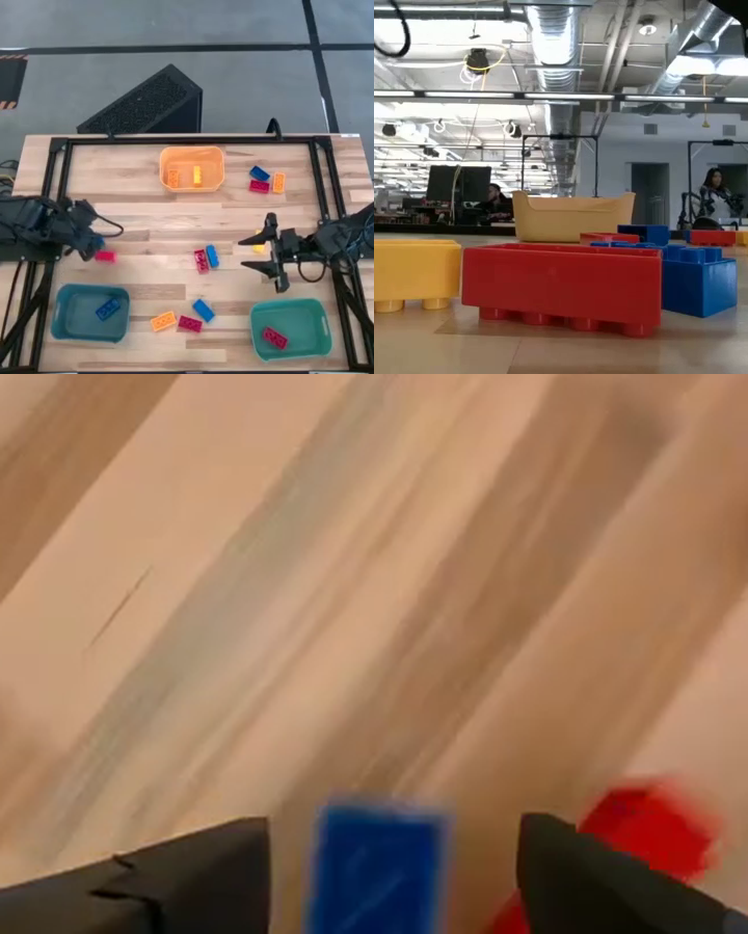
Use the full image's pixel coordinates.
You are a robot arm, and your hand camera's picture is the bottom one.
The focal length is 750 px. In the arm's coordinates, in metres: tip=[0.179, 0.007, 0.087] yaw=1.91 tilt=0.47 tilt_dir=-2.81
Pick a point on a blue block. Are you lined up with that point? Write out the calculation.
Blue block: pixel (368, 932)
Going straight down, the gripper lands at: (365, 832)
Gap right in the image ~ 0.001 m
Gap up in the image ~ -0.026 m
Image right, in the arm's axes = (cos(yaw), sin(yaw)) = (cos(1.91), sin(1.91)) = (-0.333, 0.943)
Image up, in the arm's axes = (-sin(yaw), cos(yaw)) = (-0.943, -0.333)
Move = gap right * image right + gap up * image up = 0.001 * (-0.333, 0.943) + (-0.026) * (-0.943, -0.333) = (0.024, 0.010) m
Goal = tip + move = (0.179, 0.007) + (0.024, 0.010) = (0.203, 0.017) m
Distance to move = sqrt(0.024**2 + 0.010**2) = 0.026 m
Lined up (within 0.02 m)? 0.026 >= 0.02, so no
